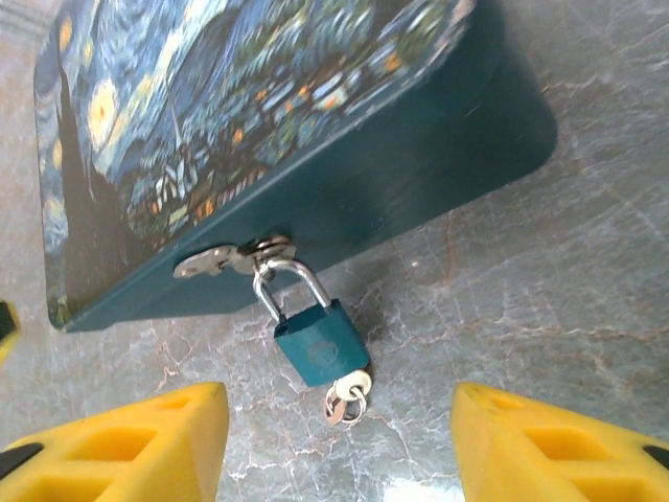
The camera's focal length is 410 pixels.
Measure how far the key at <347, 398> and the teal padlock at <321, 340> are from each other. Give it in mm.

About 34 mm.

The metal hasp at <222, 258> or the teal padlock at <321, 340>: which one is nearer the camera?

The metal hasp sits closer.

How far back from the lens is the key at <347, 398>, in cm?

Looks like 15.1 cm.

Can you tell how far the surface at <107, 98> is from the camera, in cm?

I'd estimate 13.1 cm.

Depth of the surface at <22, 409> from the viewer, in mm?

Maybe 390 mm.

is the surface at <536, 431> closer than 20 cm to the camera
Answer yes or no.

Yes

